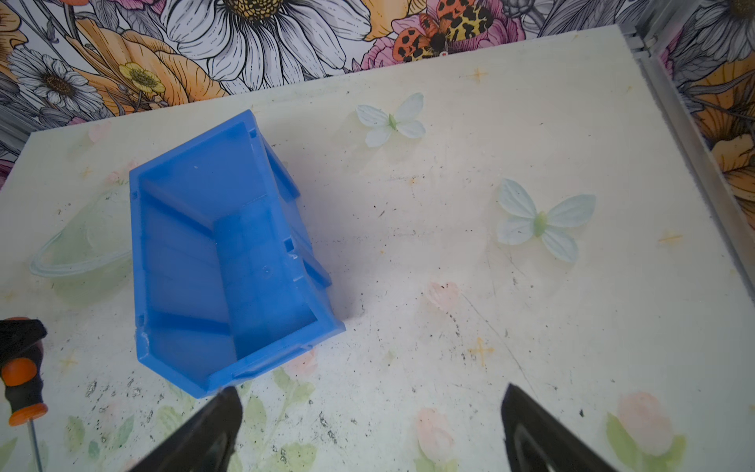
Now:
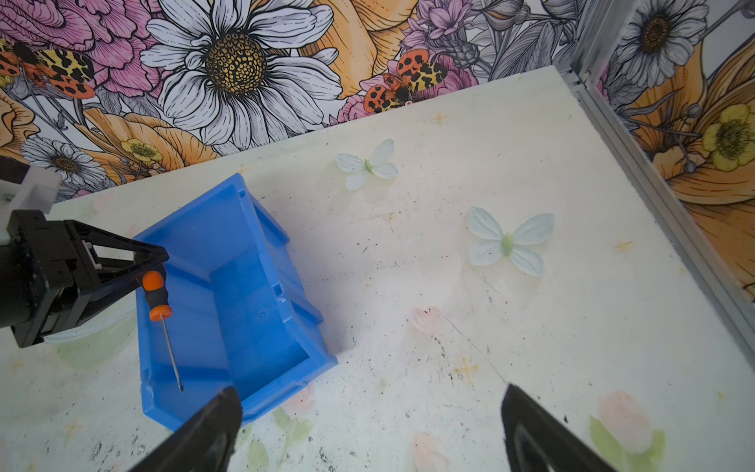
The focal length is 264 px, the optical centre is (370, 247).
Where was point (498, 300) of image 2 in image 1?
[523, 283]
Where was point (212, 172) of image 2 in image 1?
[220, 111]
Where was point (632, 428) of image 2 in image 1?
[652, 431]
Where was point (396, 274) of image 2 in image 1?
[413, 243]
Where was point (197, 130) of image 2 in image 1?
[204, 60]
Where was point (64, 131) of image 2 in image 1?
[54, 44]
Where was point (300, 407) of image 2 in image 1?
[302, 369]
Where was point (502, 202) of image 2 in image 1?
[539, 177]
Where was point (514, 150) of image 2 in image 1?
[560, 121]
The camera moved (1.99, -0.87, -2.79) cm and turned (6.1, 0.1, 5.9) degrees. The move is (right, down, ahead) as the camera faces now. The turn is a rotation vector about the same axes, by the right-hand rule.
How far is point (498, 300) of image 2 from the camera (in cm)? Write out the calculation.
Match in image 1: (523, 283)
Lens distortion: small
Corrected for the turn = (523, 283) rotated by (-6.1, -0.1, -5.9) degrees = (529, 296)
Parallax in x = 529 − 498 = 31 px
Pixels from centre = 529 − 370 = 159 px
Depth = (focal length × move right − pixels from centre × move ahead) / parallax = (264 × 1.99 − 159 × (-2.79)) / 31 = (525.36 − (-443.61)) / 31 = 968.97 / 31 = 31.3 cm
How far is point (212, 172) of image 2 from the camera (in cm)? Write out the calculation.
Match in image 1: (220, 111)
Lens distortion: small, but non-square pixels can throw off triangulation
Estimated depth ≈ 52.3 cm
